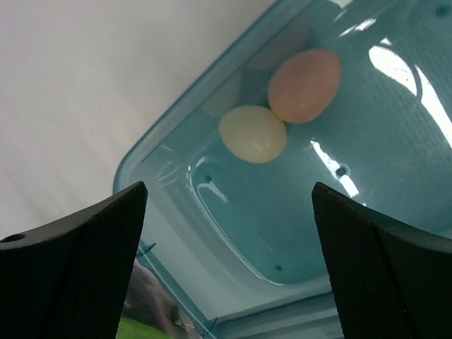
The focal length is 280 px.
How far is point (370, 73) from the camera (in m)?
0.21
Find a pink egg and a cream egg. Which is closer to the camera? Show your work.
Pink egg: pixel (304, 85), depth ≈ 19.6 cm
Cream egg: pixel (253, 133), depth ≈ 22.1 cm
Comparison: 19.6 < 22.1
Answer: pink egg
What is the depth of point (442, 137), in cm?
21.2
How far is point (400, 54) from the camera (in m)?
0.20
